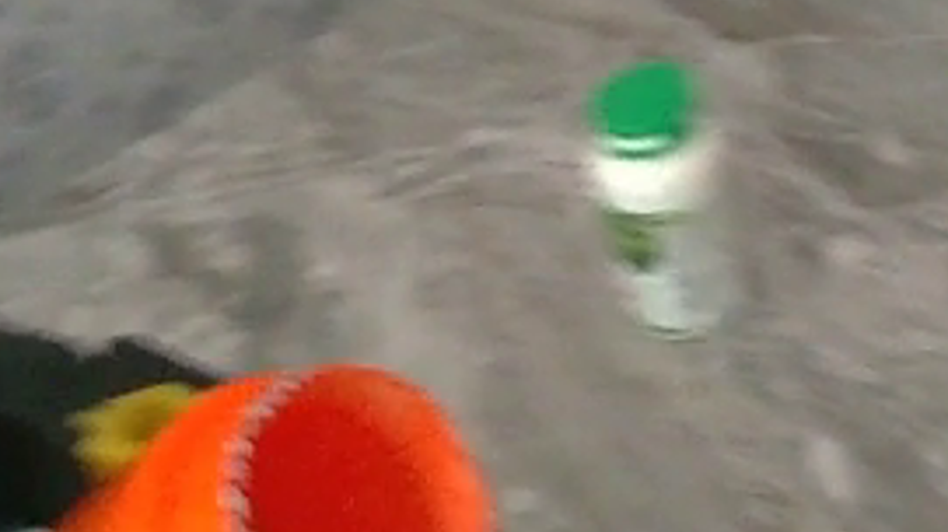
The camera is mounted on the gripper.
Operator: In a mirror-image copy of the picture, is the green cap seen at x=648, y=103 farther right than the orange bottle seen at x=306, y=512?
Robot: No
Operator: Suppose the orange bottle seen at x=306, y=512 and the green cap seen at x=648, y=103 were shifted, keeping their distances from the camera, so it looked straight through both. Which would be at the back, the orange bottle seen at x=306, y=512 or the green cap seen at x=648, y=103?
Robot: The green cap
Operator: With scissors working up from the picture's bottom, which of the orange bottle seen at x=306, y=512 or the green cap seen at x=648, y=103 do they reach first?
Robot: The orange bottle
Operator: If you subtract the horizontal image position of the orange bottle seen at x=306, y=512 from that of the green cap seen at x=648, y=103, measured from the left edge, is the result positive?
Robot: Yes
